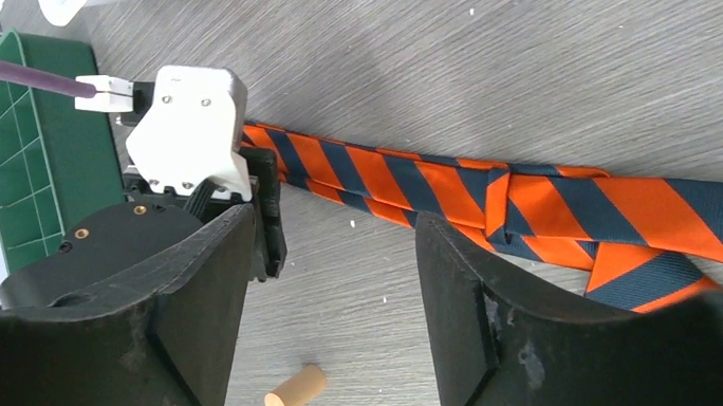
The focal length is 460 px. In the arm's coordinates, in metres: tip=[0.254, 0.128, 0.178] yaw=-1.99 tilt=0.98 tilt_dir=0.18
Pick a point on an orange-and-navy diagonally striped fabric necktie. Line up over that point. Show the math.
Orange-and-navy diagonally striped fabric necktie: at (570, 216)
Where the gripper would land: (503, 173)
Error right in the picture ≈ 0.039 m
Error up in the picture ≈ -0.019 m
Picture right, in the arm's axes = (cos(yaw), sin(yaw)) = (cos(-1.99), sin(-1.99)) = (-0.407, -0.913)
Picture up, in the arm's axes = (-sin(yaw), cos(yaw)) = (0.913, -0.407)
Move = error right × picture right + error up × picture up = 0.039 × (-0.407, -0.913) + (-0.019) × (0.913, -0.407) = (-0.033, -0.028) m
New position = tip + move = (0.254, 0.128) + (-0.033, -0.028) = (0.221, 0.100) m
Distance to move = √((-0.033)² + (-0.028)²) = 0.043 m
Lined up before moving (within 0.02 m)? 0.043 ≥ 0.02, so no
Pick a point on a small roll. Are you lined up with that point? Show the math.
Small roll: at (302, 387)
Where the gripper would land: (503, 173)
Error right in the picture ≈ -0.153 m
Error up in the picture ≈ -0.194 m
Picture right, in the arm's axes = (cos(yaw), sin(yaw)) = (cos(-1.99), sin(-1.99)) = (-0.407, -0.913)
Picture up, in the arm's axes = (-sin(yaw), cos(yaw)) = (0.913, -0.407)
Move = error right × picture right + error up × picture up = -0.153 × (-0.407, -0.913) + (-0.194) × (0.913, -0.407) = (-0.115, 0.219) m
New position = tip + move = (0.254, 0.128) + (-0.115, 0.219) = (0.139, 0.347) m
Distance to move = √((-0.115)² + 0.219²) = 0.247 m
Lined up (within 0.02 m)? 0.247 ≥ 0.02, so no
